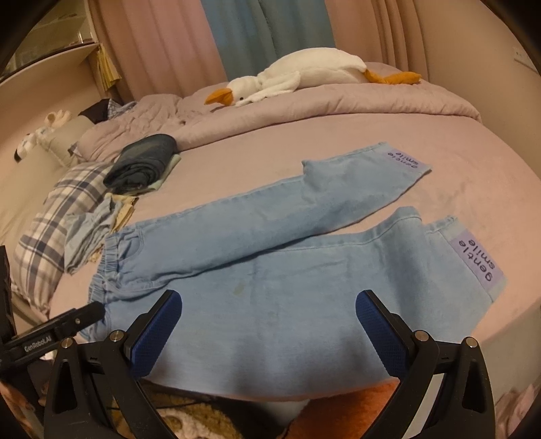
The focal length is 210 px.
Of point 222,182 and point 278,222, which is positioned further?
point 222,182

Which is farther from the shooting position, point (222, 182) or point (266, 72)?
point (266, 72)

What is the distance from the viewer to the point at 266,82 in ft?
2.378

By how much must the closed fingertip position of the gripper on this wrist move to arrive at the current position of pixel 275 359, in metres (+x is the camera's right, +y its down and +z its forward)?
(0.004, 0.095, 0.056)

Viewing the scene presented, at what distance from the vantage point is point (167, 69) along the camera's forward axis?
103.5 centimetres

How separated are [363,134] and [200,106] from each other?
0.853 metres

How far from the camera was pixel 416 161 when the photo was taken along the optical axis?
0.324 metres

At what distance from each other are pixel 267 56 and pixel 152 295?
1.432m

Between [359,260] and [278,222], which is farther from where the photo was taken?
[278,222]

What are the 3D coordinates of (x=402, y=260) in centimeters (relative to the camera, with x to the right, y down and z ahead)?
(14.1, 3.1, 18.7)

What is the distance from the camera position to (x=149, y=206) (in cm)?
47.2

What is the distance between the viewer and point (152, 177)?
0.518 meters

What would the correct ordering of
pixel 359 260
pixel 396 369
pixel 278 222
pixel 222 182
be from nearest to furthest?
1. pixel 396 369
2. pixel 359 260
3. pixel 278 222
4. pixel 222 182

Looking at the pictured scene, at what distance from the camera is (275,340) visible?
19.9 centimetres

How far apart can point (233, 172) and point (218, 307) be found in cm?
31.9

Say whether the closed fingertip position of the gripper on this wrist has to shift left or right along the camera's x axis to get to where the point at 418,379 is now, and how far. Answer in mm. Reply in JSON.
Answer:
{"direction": "right", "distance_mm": 47}

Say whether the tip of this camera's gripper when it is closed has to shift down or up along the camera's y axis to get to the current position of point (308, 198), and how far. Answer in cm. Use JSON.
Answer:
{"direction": "up", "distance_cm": 8.6}

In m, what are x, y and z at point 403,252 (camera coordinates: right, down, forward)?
(0.142, 0.022, 0.187)

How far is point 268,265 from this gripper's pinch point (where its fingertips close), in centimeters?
13.3

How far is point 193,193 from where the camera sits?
445 millimetres

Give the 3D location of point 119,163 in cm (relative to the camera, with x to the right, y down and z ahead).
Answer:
(-46.0, -20.8, 49.5)

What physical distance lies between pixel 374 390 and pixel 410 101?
771mm

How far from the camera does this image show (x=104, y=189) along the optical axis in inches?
23.41

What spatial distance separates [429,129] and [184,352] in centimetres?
73.5

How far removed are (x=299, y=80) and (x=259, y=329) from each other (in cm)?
79.9

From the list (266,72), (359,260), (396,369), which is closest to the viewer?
(396,369)

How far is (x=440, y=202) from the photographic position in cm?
25.2
